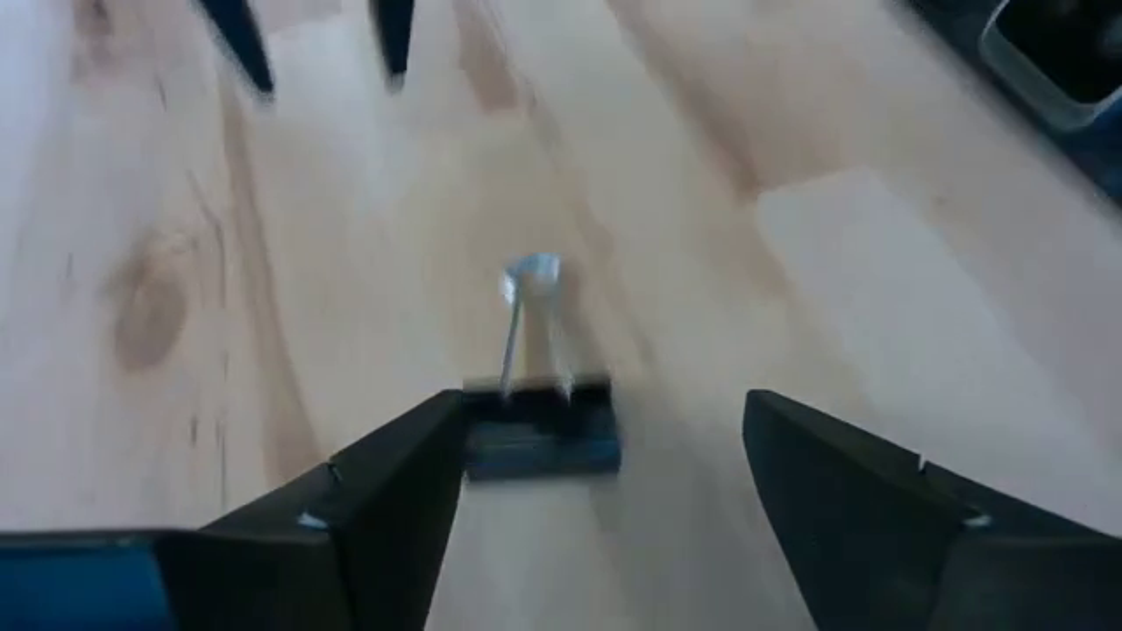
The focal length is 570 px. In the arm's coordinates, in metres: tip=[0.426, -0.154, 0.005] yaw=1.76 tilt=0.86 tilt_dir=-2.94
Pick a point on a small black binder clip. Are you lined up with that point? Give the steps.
Small black binder clip: at (540, 435)
Spot straight below the gripper: (614, 433)
Error right in the picture ≈ -0.015 m
Error up in the picture ≈ 0.000 m
Picture right, in the arm's axes = (cos(yaw), sin(yaw)) = (cos(1.76), sin(1.76)) = (-0.188, 0.982)
Picture up, in the arm's axes = (-sin(yaw), cos(yaw)) = (-0.982, -0.188)
Move = error right × picture right + error up × picture up = -0.015 × (-0.188, 0.982) + 0.000 × (-0.982, -0.188) = (0.003, -0.015) m
New position = tip + move = (0.426, -0.154) + (0.003, -0.015) = (0.429, -0.169) m
Length of the move = √(0.003² + (-0.015)²) = 0.015 m
Lined up (within 0.02 m)? 0.015 < 0.02, so yes
